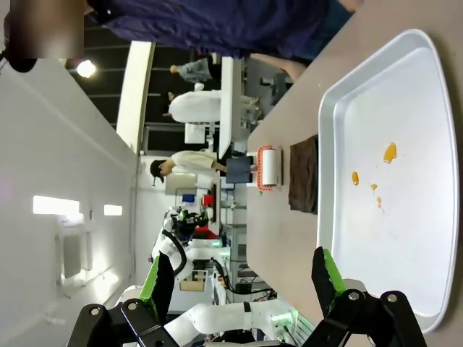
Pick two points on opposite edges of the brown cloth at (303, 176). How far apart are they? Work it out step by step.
True span ≈ 16.8 cm
Endpoints: (303, 141), (303, 212)
Apparent span = 212 - 141 = 71 px
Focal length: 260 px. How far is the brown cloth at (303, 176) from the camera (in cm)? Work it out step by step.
Depth = focal length * true span / apparent span = 260 * 16.8 / 71 = 61.5 cm
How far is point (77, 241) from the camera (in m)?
2.922
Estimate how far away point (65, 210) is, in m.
2.657
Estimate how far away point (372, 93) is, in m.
0.349
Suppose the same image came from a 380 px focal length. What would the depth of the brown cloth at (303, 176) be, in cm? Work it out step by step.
Depth = focal length * true span / apparent span = 380 * 16.8 / 71 = 89.9 cm
